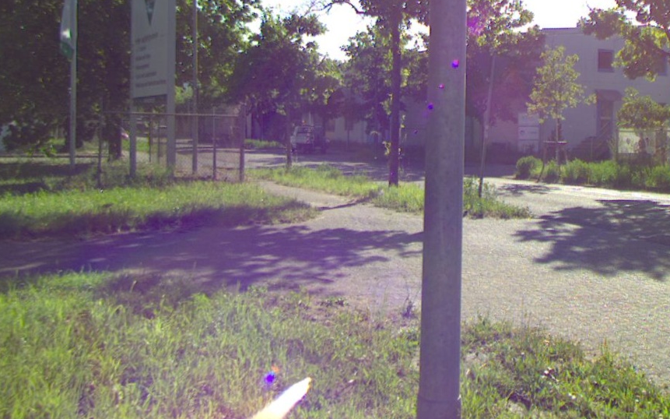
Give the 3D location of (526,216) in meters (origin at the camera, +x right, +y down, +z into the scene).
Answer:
(3.44, 0.12, 13.64)

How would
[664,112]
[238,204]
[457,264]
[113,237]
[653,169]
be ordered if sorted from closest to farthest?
[457,264] < [113,237] < [238,204] < [653,169] < [664,112]

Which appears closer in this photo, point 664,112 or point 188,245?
point 188,245

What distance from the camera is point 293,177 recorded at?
21159 millimetres

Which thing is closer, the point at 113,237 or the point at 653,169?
the point at 113,237

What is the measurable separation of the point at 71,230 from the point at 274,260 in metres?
2.77

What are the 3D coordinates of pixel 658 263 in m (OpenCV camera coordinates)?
(3.84, 0.62, 8.96)

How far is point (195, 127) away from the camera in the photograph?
2155 centimetres

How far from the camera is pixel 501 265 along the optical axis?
8.44m

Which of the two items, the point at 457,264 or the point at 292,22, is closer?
the point at 457,264

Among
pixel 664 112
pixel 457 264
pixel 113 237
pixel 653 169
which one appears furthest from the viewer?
pixel 664 112

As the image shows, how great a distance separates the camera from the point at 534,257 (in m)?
9.10

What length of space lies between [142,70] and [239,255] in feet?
36.0

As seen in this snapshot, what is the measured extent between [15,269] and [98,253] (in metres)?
1.01

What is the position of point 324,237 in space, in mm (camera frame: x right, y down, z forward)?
(-116, 335, 9973)

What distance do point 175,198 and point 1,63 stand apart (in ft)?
34.8

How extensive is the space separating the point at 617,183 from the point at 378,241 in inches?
601

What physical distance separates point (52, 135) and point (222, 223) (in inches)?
773

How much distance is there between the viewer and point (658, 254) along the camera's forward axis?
977 cm

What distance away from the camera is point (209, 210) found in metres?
10.9

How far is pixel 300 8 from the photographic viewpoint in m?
23.8

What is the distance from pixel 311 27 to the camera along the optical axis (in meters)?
22.3

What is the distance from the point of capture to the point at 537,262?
873 cm
